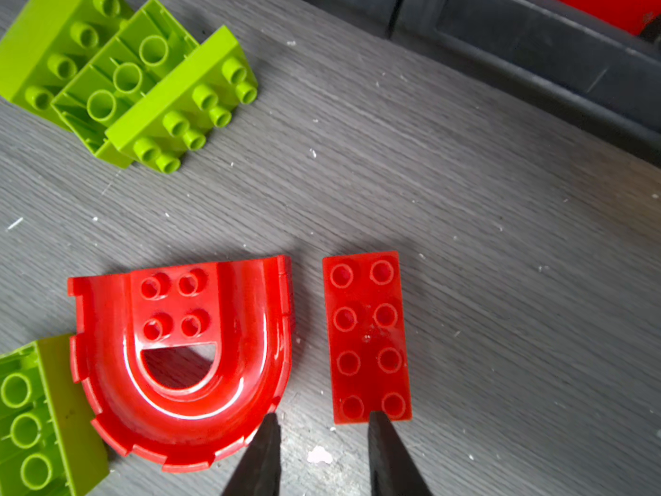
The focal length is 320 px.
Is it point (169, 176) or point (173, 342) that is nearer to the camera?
point (173, 342)

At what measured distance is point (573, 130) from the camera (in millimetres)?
144

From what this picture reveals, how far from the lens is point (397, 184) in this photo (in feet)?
0.487

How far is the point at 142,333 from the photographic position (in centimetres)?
13.0

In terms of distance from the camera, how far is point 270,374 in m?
0.138

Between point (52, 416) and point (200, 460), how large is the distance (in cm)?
6.3

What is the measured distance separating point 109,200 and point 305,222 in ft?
0.324

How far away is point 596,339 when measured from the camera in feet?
0.455

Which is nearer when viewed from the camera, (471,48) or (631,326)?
(471,48)

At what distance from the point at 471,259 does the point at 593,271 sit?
0.053m

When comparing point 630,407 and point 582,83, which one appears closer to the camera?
point 582,83

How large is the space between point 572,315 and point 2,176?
0.930 feet

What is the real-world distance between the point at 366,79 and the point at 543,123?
84mm

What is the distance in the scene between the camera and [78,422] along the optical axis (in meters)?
0.141

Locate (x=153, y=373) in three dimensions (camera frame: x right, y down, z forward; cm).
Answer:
(-8.3, 5.5, 15.1)

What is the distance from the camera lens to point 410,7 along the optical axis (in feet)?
0.371

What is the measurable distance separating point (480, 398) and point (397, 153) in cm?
11.0

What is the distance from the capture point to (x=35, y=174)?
0.533ft

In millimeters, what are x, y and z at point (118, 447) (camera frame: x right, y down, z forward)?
(-90, 79, 136)

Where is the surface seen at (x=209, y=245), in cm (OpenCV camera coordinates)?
(-5.9, -0.1, 15.4)

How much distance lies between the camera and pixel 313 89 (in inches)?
6.06
